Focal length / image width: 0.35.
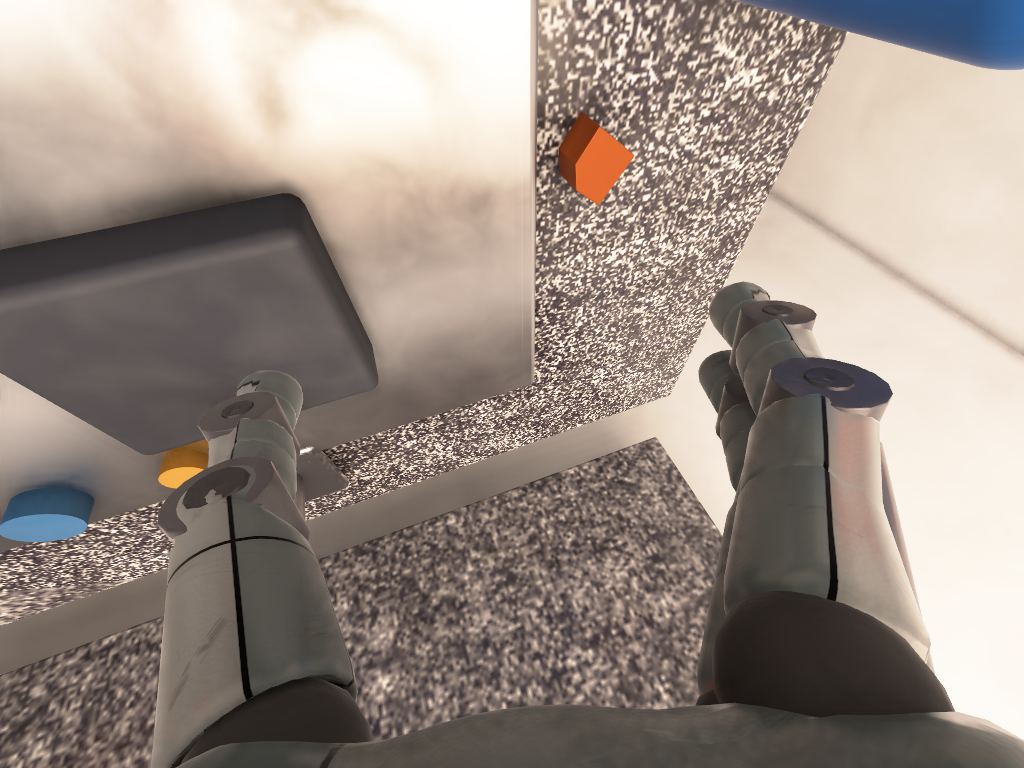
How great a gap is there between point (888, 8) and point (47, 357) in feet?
1.257

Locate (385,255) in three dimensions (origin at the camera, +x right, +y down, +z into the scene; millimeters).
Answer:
(-82, -84, 255)

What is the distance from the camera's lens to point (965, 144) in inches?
36.83

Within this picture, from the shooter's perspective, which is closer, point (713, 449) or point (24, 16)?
point (24, 16)

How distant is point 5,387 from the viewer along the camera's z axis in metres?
0.235

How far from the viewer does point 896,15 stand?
14.1 cm

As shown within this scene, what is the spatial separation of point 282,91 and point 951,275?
152.8 centimetres

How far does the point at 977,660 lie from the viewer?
603 mm

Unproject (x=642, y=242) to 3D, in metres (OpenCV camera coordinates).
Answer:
(0.116, -0.126, 0.348)

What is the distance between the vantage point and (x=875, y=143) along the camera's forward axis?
1099 mm

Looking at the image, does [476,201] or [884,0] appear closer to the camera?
[884,0]

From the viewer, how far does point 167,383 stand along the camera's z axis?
222 millimetres

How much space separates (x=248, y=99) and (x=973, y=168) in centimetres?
148.8

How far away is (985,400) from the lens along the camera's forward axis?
0.879 meters

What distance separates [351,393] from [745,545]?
272 millimetres

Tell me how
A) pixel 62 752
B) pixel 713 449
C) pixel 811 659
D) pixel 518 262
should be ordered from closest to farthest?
pixel 811 659, pixel 518 262, pixel 62 752, pixel 713 449

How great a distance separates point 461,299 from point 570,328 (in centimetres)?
14.2

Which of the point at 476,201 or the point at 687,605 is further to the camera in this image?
the point at 687,605

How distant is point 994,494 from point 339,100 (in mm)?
1209

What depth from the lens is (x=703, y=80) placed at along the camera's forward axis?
10.17 inches

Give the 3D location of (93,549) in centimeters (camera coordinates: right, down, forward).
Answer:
(-43.6, 17.2, 40.8)

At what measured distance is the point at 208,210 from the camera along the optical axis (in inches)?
7.88

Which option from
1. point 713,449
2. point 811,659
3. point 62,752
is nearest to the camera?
point 811,659
